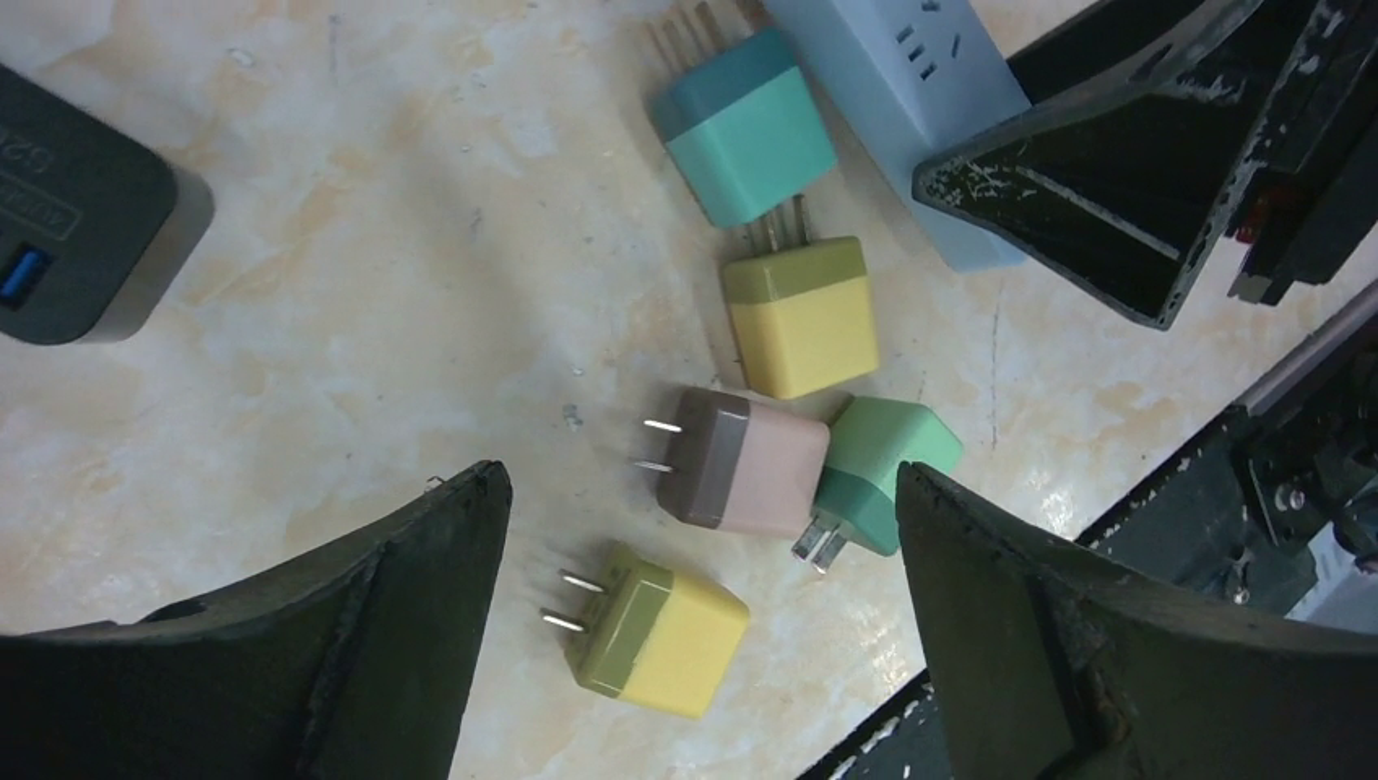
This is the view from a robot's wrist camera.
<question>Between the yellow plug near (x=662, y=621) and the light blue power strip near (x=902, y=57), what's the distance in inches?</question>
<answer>7.1</answer>
